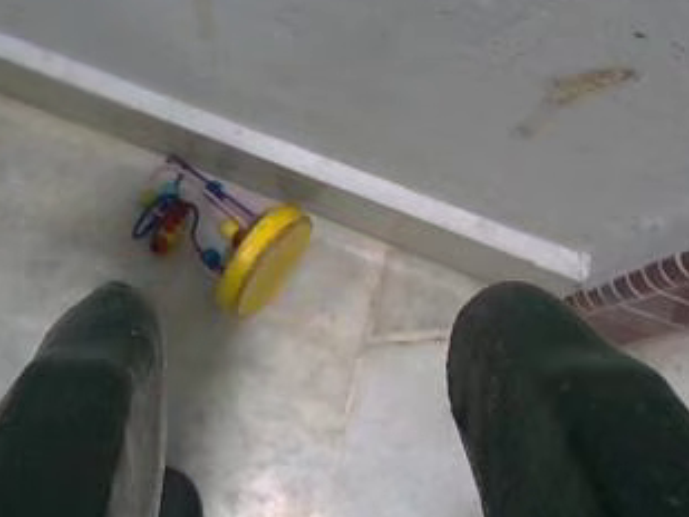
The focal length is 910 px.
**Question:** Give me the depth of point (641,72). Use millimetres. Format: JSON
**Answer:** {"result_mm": 385}

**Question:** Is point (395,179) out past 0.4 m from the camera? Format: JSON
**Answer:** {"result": true}

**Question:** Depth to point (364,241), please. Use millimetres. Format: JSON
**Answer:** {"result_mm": 681}

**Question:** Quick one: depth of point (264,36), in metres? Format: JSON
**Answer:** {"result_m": 0.458}

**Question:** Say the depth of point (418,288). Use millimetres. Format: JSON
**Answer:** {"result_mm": 679}

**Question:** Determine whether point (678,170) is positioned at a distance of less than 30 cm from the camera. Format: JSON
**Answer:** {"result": false}

